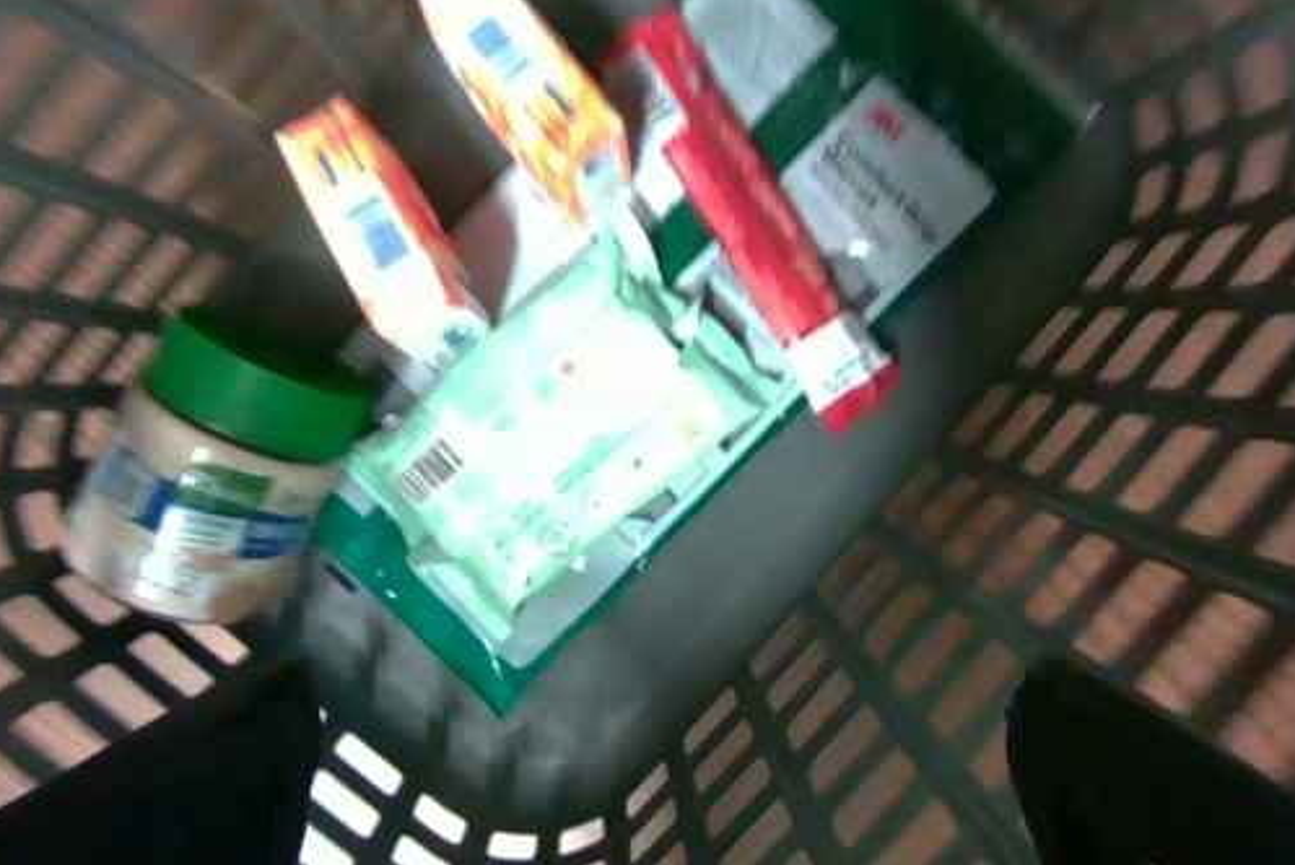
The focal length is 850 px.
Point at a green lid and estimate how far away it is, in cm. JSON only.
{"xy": [250, 385], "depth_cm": 24.1}
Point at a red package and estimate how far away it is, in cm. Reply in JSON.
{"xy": [844, 370], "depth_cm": 29.4}
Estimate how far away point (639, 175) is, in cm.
29.7
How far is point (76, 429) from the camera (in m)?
0.273
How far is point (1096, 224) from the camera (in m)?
0.305
